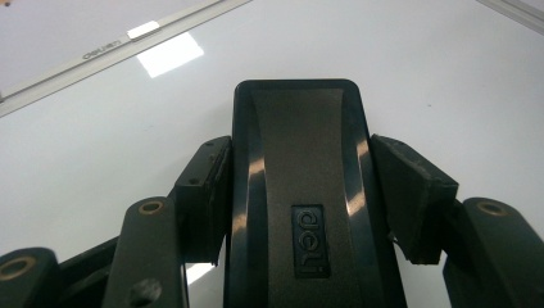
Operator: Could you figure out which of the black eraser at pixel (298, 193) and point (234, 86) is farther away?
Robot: point (234, 86)
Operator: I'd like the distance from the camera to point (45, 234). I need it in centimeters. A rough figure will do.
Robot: The camera is 12 centimeters from point (45, 234).
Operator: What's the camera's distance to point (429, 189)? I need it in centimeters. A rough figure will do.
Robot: Roughly 6 centimeters.
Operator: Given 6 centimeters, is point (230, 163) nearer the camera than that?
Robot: No
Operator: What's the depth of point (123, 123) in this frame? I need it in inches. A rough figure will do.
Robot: The depth is 6 inches.
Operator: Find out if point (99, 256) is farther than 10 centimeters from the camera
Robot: No
